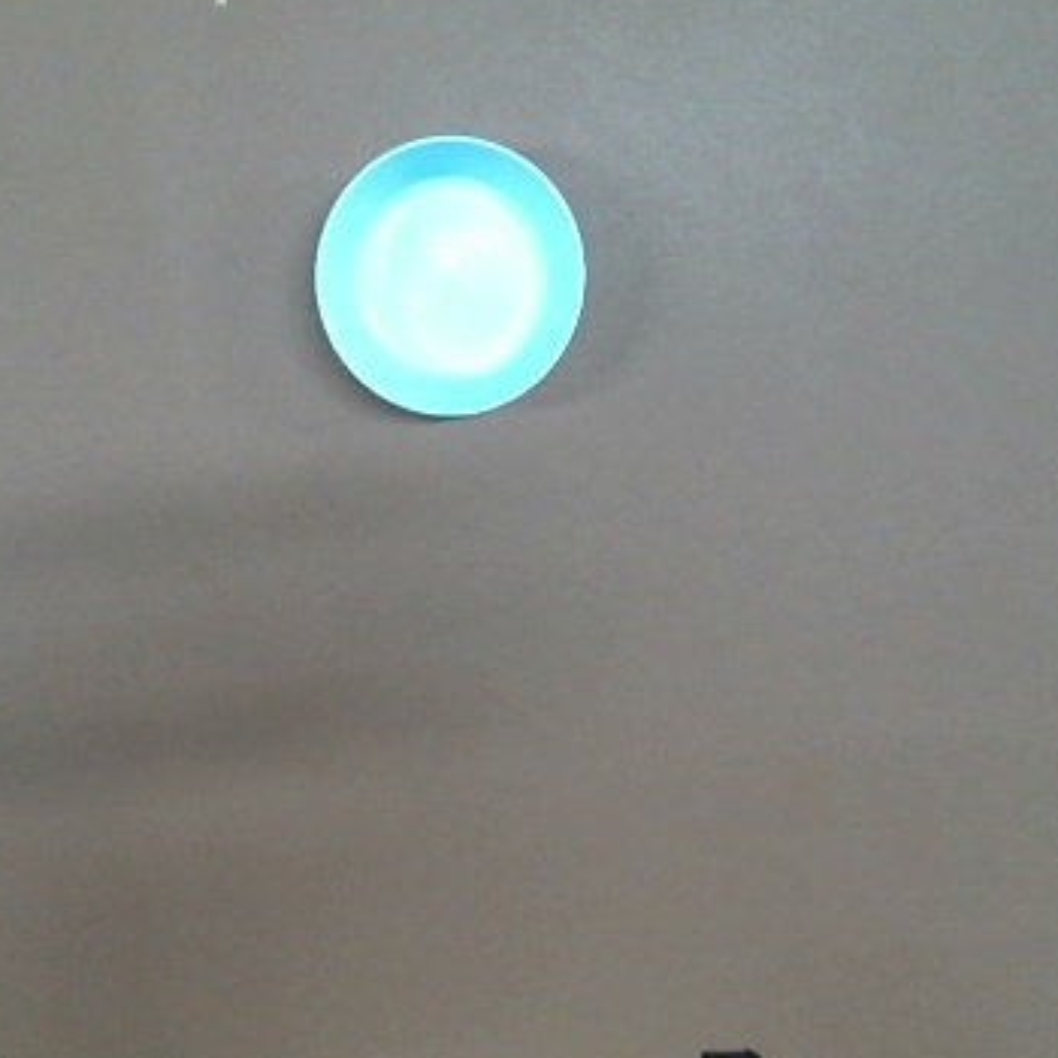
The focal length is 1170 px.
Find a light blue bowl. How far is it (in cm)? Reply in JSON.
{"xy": [448, 279], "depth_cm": 55.2}
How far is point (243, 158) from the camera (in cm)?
54.4
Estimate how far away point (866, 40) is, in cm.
52.4
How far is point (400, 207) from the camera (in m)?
0.539
